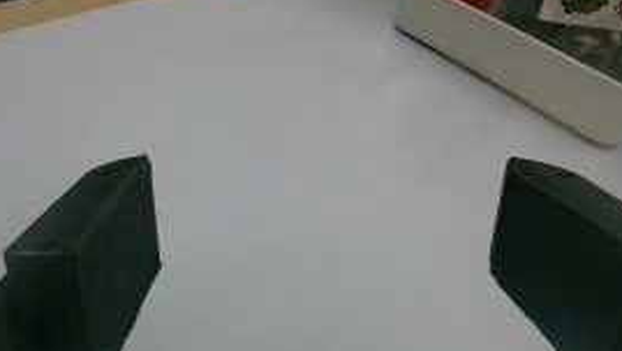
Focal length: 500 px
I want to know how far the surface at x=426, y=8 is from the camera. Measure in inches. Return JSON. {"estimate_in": 16.6}
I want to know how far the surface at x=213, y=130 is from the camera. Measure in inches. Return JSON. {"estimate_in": 12.1}
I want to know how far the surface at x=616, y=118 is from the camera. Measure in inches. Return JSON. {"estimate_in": 14.4}
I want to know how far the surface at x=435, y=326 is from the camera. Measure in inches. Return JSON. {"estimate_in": 9.2}
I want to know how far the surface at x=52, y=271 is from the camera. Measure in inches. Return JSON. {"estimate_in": 2.7}
